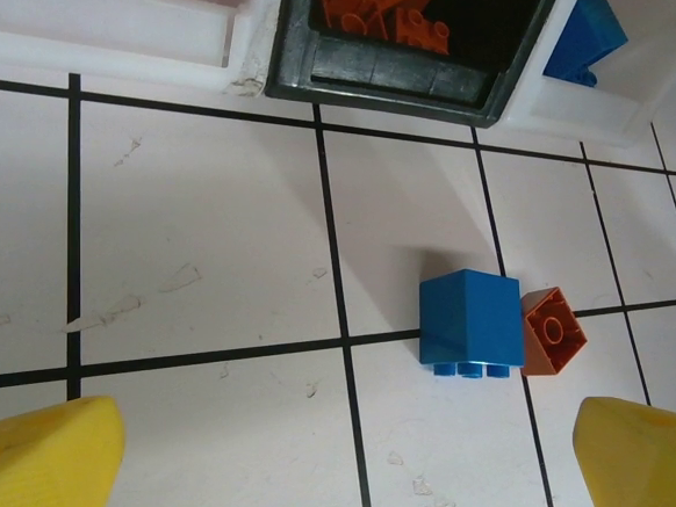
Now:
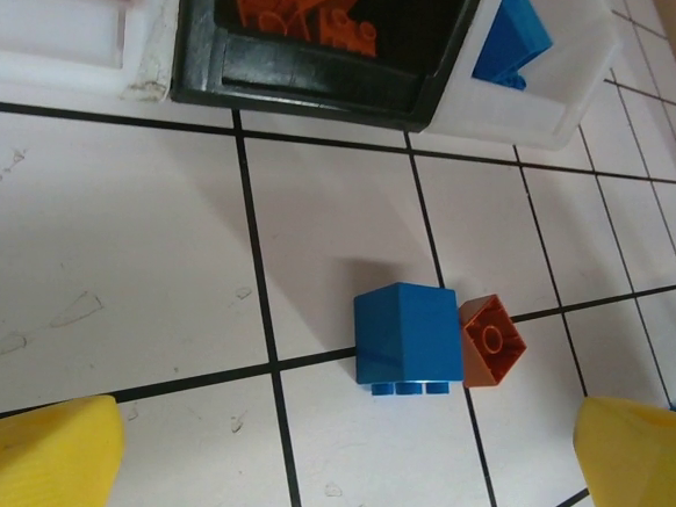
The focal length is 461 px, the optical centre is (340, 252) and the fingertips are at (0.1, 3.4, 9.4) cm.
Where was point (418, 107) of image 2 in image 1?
[489, 103]
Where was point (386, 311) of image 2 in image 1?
[451, 296]
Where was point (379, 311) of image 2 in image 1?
[444, 296]
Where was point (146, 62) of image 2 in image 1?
[248, 61]
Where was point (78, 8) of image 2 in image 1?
[195, 16]
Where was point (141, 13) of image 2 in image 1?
[247, 18]
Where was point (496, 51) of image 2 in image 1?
[568, 48]
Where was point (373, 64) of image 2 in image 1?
[447, 62]
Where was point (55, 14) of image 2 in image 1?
[176, 21]
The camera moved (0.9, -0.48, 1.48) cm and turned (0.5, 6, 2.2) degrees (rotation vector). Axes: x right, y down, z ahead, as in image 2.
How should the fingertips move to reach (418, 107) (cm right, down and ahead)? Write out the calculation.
Match in image 1: (489, 103)
Lens distortion: small
Corrected for the turn = (489, 103) rotated by (-0.5, -6, -2.2) degrees = (431, 107)
Parallax in x = 431 - 418 = 13 px
Pixels from centre = 431 - 340 = 91 px
Depth = (focal length * move right - pixels from centre * move ahead) / parallax = (461 * 0.9 - 91 * 1.48) / 13 = (414.9 - 134.68) / 13 = 280.22 / 13 = 21.6 cm
Right of the camera = (x - centre x) * depth / focal length = (418 - 340) * 21.6 / 461 = 3.7 cm
Down from the camera = (y - centre y) * depth / focal length = (107 - 252) * 21.6 / 461 = -6.8 cm
From the fingertips = (right, down, depth) - fingertips = (3.7, -6.8, 21.6) - (0.1, 3.4, 9.4) = (3.6, -10.2, 12.2) cm
Between the fingers? no
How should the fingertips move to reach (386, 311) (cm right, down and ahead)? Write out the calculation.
Match in image 1: (451, 296)
Lens distortion: small
Corrected for the turn = (451, 296) rotated by (-0.5, -6, -2.2) degrees = (403, 296)
Parallax in x = 403 - 386 = 17 px
Pixels from centre = 403 - 340 = 63 px
Depth = (focal length * move right - pixels from centre * move ahead) / parallax = (461 * 0.9 - 63 * 1.48) / 17 = (414.9 - 93.24) / 17 = 321.66 / 17 = 18.9 cm
Right of the camera = (x - centre x) * depth / focal length = (386 - 340) * 18.9 / 461 = 1.9 cm
Down from the camera = (y - centre y) * depth / focal length = (311 - 252) * 18.9 / 461 = 2.4 cm
From the fingertips = (right, down, depth) - fingertips = (1.9, 2.4, 18.9) - (0.1, 3.4, 9.4) = (1.8, -1.0, 9.5) cm
Between the fingers? no
